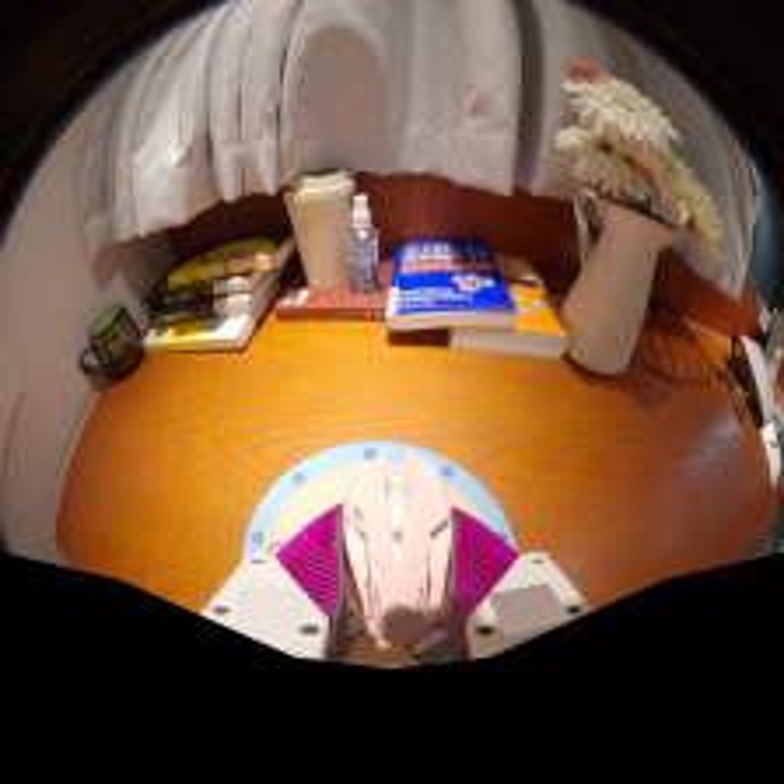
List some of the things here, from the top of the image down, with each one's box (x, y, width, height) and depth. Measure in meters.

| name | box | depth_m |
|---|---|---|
| white travel cup | [284, 172, 70, 115] | 0.307 |
| white pitcher vase | [560, 189, 116, 185] | 0.290 |
| clear spray bottle | [346, 192, 32, 106] | 0.341 |
| blue book | [385, 238, 129, 91] | 0.365 |
| yellow book | [448, 252, 122, 105] | 0.331 |
| orange book | [497, 252, 70, 88] | 0.359 |
| red book | [273, 259, 119, 63] | 0.394 |
| round blue mouse pad | [242, 441, 276, 119] | 0.251 |

